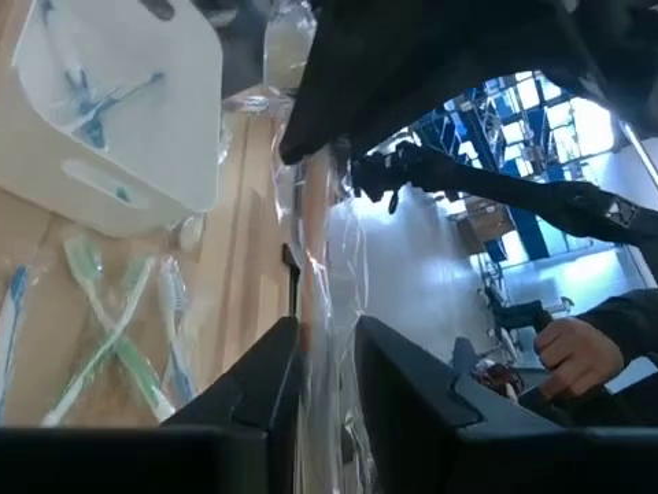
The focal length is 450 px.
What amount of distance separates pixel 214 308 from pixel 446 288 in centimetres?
409.1

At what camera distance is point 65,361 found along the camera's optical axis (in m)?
0.256

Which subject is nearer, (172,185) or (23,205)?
(23,205)

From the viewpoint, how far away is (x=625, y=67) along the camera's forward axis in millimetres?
133

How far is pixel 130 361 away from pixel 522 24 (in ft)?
0.941

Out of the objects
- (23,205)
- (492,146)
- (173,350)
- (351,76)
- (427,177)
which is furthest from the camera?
(492,146)

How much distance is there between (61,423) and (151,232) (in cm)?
15.6

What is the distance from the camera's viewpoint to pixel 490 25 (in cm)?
11.7

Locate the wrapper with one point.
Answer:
(321, 275)

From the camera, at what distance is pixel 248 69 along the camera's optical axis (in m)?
0.457

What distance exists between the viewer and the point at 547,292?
171.74 inches

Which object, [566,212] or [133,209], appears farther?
[566,212]

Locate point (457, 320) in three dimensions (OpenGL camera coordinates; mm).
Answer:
(1187, -687, -4246)

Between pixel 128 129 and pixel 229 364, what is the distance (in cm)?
21.7

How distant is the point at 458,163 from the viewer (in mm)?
762

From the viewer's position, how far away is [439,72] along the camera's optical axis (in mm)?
124

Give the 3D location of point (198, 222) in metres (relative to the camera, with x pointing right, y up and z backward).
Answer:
(-0.121, 0.022, -0.400)

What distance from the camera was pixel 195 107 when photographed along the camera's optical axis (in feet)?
1.202
